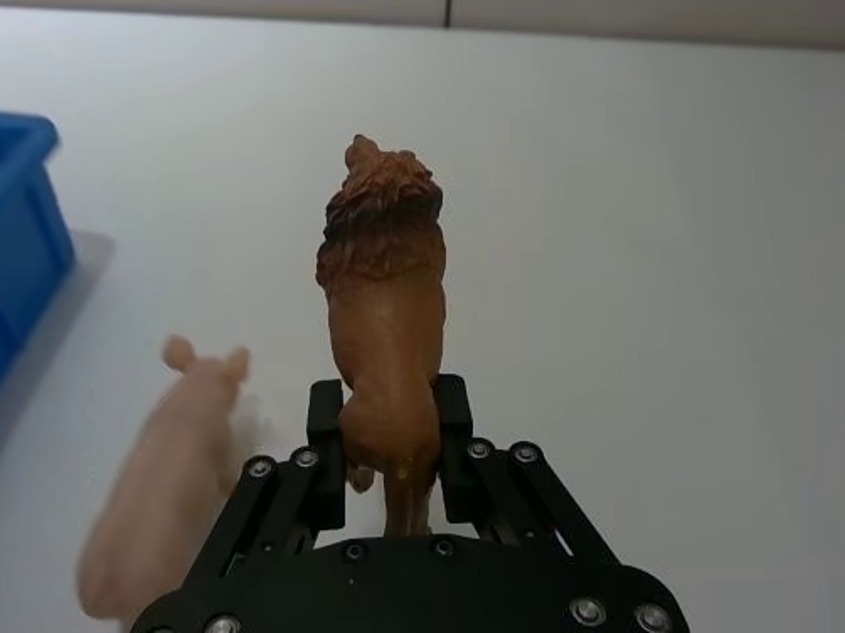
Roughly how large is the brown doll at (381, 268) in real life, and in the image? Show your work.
True span ≈ 7.7 cm
Endpoints: (381, 150), (381, 472)
Apparent span = 472 − 150 = 322 px
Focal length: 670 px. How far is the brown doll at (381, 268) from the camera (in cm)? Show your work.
Distance = focal length × true span ÷ apparent span = 670 × 7.7 ÷ 322 = 16.0 cm
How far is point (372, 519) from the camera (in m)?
0.232
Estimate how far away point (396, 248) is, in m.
0.160
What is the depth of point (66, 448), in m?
0.248
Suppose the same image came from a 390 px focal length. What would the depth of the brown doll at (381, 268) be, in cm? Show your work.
Distance = focal length × true span ÷ apparent span = 390 × 7.7 ÷ 322 = 9.3 cm
